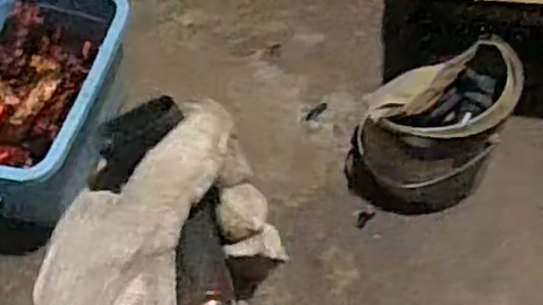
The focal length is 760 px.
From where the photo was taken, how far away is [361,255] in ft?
2.776

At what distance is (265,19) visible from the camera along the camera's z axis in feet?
3.295

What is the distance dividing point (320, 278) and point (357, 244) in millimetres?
66

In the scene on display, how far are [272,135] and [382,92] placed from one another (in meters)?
0.138

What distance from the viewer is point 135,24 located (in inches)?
41.47

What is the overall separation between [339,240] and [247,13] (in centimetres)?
33.9

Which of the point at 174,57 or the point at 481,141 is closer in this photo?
the point at 481,141

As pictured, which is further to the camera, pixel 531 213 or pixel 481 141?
pixel 531 213

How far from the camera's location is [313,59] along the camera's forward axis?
98.1 cm

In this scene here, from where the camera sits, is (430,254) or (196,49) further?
(196,49)

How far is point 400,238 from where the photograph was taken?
0.870 metres

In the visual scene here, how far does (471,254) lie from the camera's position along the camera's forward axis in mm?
868

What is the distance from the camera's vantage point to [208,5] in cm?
100.3

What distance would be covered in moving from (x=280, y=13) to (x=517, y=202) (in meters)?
0.388

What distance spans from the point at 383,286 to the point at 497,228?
0.527 ft

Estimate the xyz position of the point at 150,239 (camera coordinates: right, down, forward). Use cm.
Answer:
(-4.1, 2.9, 25.6)

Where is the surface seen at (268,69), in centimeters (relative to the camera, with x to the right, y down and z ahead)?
(-0.4, -10.4, 96.2)

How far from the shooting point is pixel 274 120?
0.913 meters

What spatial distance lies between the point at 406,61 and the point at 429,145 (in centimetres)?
22.1

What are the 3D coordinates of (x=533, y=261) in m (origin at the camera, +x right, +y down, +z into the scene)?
(0.299, 0.124, 0.867)

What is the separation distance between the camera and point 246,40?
98.7 cm
